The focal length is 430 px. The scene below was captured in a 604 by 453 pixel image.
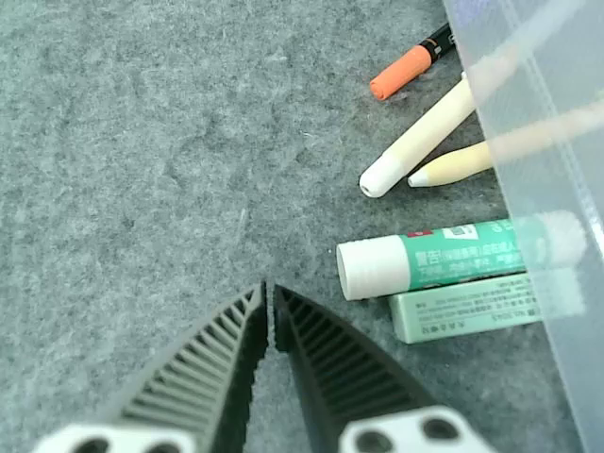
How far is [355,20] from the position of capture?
18.6 cm

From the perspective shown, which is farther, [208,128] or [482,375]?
[208,128]

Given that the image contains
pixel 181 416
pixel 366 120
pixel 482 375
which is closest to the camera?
pixel 181 416

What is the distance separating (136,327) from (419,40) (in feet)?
0.53

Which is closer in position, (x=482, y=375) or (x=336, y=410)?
(x=336, y=410)

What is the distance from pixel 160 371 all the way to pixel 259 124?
109 mm

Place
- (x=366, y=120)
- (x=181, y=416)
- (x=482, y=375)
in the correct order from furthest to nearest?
1. (x=366, y=120)
2. (x=482, y=375)
3. (x=181, y=416)

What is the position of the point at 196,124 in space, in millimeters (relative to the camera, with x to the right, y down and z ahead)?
(-42, -42, 174)

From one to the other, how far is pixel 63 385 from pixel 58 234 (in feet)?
0.18

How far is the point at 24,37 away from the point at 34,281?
10.9 cm

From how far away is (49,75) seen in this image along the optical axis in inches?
7.11

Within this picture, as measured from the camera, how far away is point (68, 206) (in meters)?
0.17

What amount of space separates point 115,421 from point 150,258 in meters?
0.09

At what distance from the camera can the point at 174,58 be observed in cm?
18.2

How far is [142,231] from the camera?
0.532 feet

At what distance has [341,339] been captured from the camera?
0.11 meters

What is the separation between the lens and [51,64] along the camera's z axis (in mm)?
182

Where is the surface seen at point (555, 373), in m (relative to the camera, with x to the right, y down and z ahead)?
(0.087, 0.050, 0.146)

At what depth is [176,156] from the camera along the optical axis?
17.0 centimetres

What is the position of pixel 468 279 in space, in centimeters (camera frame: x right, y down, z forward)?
(5.6, 1.8, 14.2)

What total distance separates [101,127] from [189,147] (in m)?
0.04

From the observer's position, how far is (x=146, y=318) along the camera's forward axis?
15.4 centimetres

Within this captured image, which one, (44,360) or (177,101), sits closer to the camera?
(44,360)
